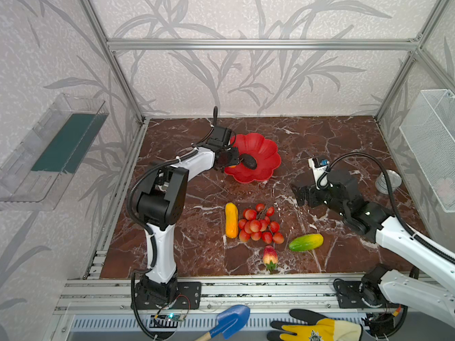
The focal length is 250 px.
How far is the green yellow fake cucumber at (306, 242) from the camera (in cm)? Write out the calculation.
Endpoints: (289, 245), (323, 238)
True size: about 11.9 cm
Apparent size = sqrt((323 - 289)^2 + (245 - 238)^2) = 35 px
Distance from the camera = focal length * true size / apparent size = 250 * 11.9 / 35 = 85.0 cm
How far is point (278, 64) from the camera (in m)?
1.06
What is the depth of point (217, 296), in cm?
76.4
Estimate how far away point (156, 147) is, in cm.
112.9
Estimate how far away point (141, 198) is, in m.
0.55
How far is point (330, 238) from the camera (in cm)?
87.1
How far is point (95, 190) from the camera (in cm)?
92.7
